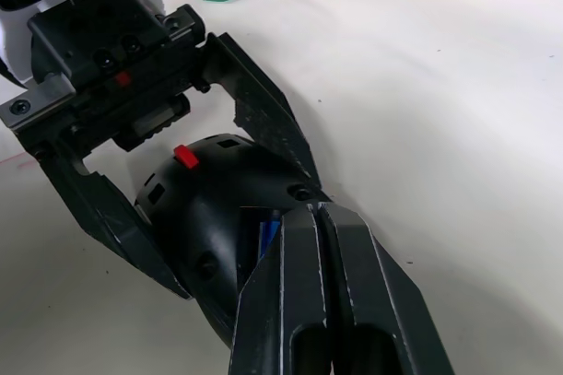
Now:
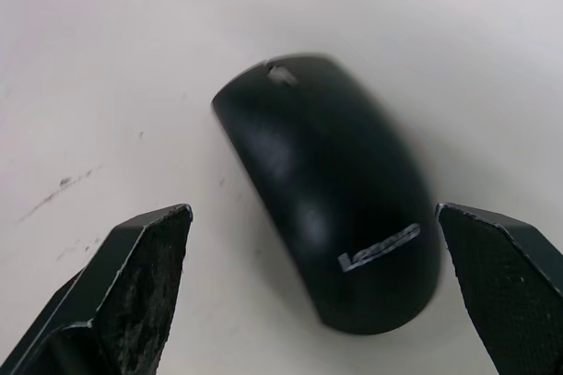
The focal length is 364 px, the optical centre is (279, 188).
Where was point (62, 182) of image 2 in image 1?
out of view
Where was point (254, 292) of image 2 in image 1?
out of view
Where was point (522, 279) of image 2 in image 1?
on the gripper
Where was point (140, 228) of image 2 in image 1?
on the gripper
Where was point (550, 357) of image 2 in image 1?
on the gripper
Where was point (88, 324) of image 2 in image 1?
on the gripper
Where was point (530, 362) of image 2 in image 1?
on the gripper
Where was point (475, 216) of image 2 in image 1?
on the gripper
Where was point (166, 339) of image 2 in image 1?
on the gripper
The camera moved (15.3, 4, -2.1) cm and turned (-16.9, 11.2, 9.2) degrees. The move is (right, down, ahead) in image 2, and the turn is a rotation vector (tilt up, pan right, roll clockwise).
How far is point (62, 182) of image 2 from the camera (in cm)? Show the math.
In image 1: out of view, so can't triangulate
Estimated depth ≈ 14.3 cm
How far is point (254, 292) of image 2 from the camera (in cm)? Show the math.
In image 1: out of view, so can't triangulate
Estimated depth ≈ 12.2 cm
